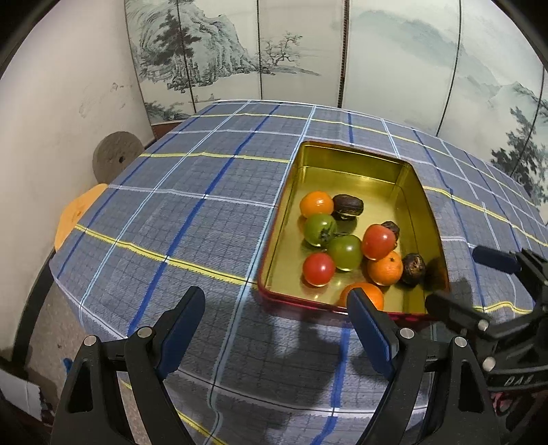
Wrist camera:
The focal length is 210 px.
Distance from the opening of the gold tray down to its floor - 4.6 centimetres
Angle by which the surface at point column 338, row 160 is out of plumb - 1 deg
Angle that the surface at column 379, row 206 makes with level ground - 1 deg
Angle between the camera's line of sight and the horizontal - 49 deg
